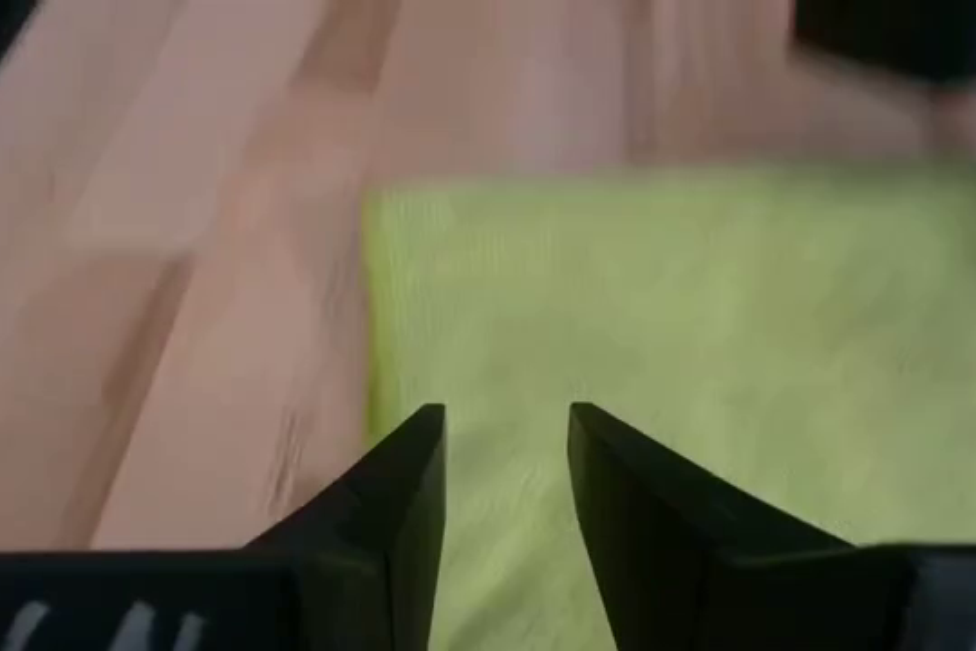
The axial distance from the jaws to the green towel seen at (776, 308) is 57 mm.
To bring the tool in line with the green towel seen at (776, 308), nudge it right.
